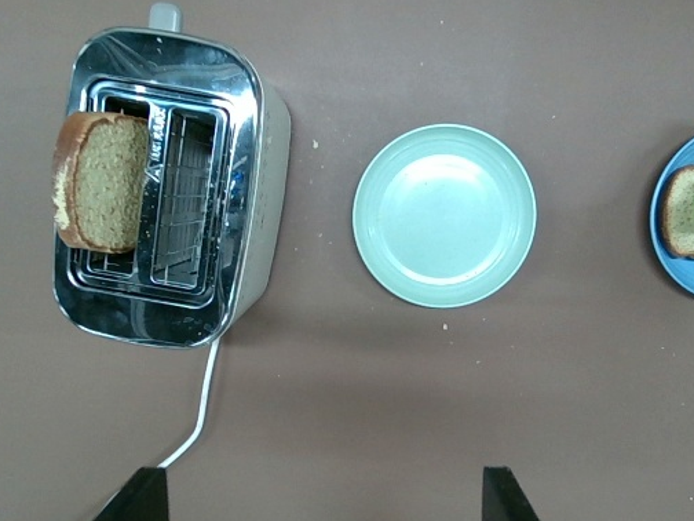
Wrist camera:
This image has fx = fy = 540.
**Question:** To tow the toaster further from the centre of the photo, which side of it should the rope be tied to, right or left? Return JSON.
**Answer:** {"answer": "left"}

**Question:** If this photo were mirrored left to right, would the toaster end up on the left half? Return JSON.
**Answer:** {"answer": "no"}

